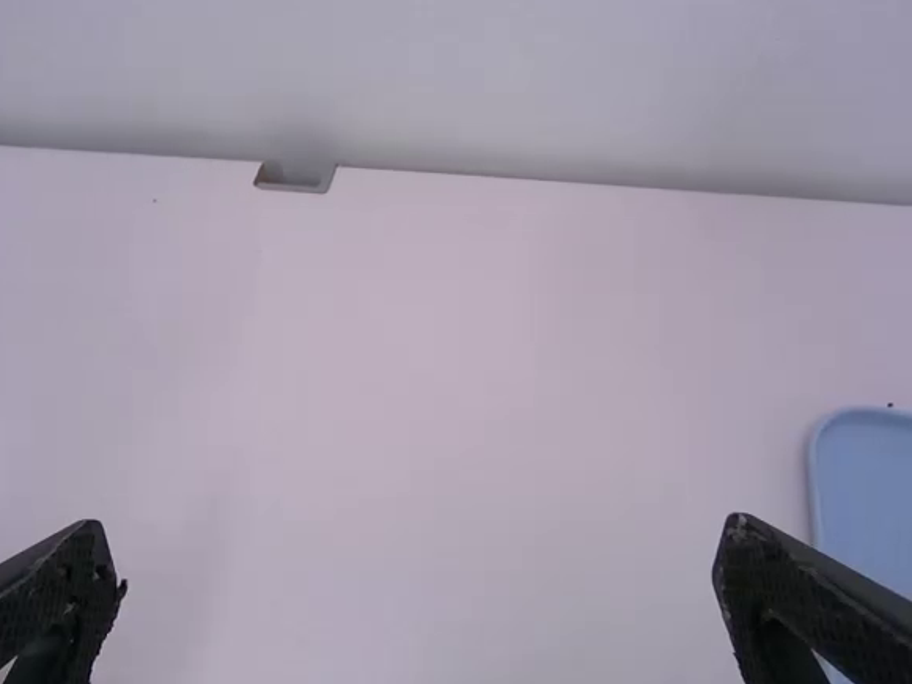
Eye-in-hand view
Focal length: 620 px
Along the gripper's forward direction, how far do the fingertips have left to the blue tray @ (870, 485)?
Approx. 18.7 centimeters.
I need to line up with the blue tray. How far sideways?
Right 24.4 centimeters.
